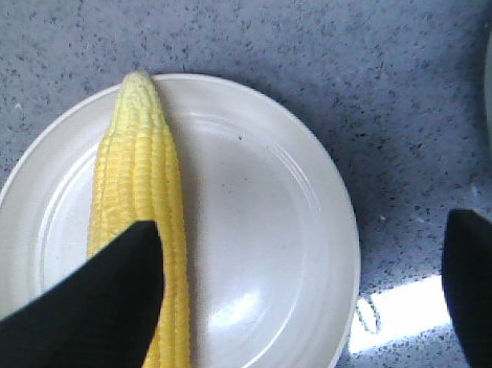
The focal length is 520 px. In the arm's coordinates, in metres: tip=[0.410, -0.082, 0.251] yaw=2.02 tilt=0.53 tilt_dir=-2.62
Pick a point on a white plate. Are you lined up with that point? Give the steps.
White plate: at (275, 266)
Spot straight below the gripper: (307, 218)
Error right in the picture ≈ -0.017 m
Error up in the picture ≈ -0.026 m
Picture right, in the arm's axes = (cos(yaw), sin(yaw)) = (cos(2.02), sin(2.02)) = (-0.434, 0.901)
Picture up, in the arm's axes = (-sin(yaw), cos(yaw)) = (-0.901, -0.434)
Move = error right × picture right + error up × picture up = -0.017 × (-0.434, 0.901) + (-0.026) × (-0.901, -0.434) = (0.031, -0.004) m
Target = tip + move = (0.410, -0.082) + (0.031, -0.004) = (0.441, -0.086) m
Length of the move = √(0.031² + (-0.004)²) = 0.031 m
Lined up (within 0.02 m)? 0.031 ≥ 0.02, so no
